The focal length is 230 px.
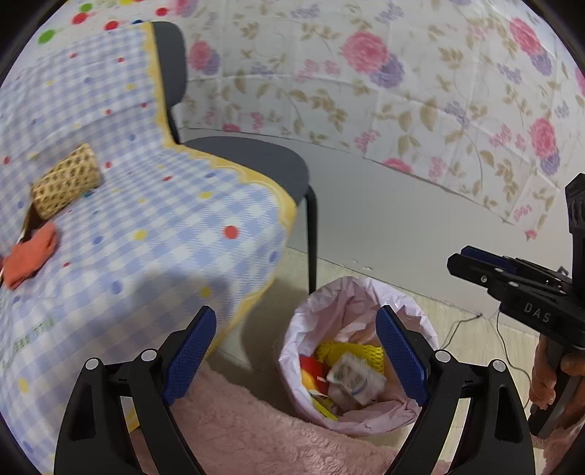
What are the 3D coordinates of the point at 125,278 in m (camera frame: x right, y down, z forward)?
(-0.145, 0.025, 0.153)

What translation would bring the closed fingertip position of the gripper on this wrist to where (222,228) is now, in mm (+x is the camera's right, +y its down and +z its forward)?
(-70, -55, 81)

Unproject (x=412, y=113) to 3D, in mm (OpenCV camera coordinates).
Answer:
(269, -308, 394)

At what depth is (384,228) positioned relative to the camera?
62.8 centimetres

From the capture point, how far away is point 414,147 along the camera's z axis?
1.453 feet

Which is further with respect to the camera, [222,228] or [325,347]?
[325,347]

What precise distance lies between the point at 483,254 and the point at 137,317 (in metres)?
0.31

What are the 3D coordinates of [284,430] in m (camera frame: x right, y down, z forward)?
(-0.011, 0.199, 0.188)

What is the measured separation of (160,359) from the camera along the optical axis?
6.4 cm

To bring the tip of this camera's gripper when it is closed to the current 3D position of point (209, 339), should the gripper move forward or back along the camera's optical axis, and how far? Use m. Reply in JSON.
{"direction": "back", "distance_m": 0.032}

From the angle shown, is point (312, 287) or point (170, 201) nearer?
point (170, 201)

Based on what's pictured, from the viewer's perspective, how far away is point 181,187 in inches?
10.30

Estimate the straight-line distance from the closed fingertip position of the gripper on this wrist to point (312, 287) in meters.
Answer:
0.40

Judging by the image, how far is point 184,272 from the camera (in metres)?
0.18

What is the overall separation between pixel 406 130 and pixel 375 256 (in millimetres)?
410

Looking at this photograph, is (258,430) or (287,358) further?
(287,358)

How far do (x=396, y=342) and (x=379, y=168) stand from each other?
53.0 cm

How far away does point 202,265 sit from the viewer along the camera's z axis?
0.19 meters

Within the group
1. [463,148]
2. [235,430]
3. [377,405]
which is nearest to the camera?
[235,430]

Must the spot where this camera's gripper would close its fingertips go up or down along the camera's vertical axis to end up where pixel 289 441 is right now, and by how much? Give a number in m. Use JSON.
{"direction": "down", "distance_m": 0.165}

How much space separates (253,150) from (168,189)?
0.492 ft

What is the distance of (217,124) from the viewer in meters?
0.62

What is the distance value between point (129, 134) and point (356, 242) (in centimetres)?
69.3

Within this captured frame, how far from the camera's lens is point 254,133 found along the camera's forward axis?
600mm

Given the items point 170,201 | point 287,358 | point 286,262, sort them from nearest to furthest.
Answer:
point 170,201, point 287,358, point 286,262

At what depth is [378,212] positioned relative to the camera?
604mm

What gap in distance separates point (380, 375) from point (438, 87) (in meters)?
0.63
